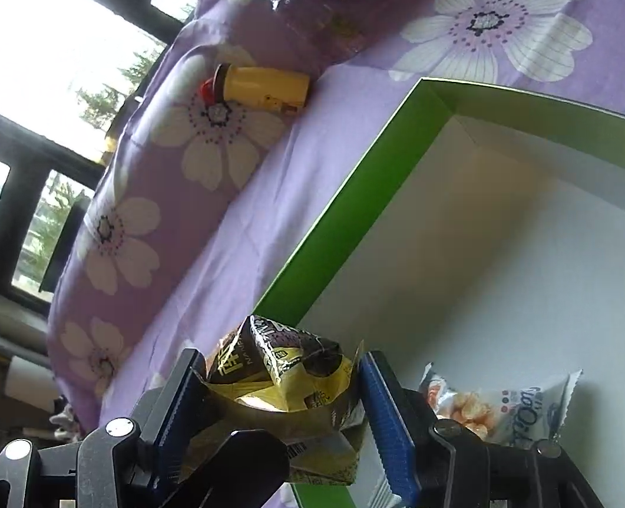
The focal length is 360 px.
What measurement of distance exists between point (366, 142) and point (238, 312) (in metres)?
0.226

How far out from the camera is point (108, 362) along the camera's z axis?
697mm

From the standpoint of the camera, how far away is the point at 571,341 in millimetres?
138

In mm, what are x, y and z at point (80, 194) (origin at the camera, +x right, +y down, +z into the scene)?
(-898, -242, 1196)

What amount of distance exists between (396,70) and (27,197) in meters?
1.325

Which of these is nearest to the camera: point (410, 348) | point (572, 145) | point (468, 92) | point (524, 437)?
point (524, 437)

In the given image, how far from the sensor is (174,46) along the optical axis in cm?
58.6

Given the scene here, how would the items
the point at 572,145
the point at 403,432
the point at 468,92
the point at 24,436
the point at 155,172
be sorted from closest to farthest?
the point at 403,432 → the point at 572,145 → the point at 468,92 → the point at 155,172 → the point at 24,436

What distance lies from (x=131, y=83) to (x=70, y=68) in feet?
0.813

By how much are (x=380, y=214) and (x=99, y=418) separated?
757mm

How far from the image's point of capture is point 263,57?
0.492 metres

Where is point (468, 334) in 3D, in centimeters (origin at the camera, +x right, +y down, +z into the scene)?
(8.7, 4.4, 18.5)

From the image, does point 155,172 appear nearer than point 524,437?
No

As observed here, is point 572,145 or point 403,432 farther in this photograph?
point 572,145

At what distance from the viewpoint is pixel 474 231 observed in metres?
0.210

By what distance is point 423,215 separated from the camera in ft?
0.783

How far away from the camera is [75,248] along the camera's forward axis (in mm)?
649

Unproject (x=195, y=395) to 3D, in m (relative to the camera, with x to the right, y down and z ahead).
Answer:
(-0.034, 0.041, 0.097)

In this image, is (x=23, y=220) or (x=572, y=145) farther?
(x=23, y=220)

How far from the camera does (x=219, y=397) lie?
0.097 m

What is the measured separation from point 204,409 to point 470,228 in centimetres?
18.6

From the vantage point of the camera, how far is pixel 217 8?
0.510 m

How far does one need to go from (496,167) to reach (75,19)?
134.9cm
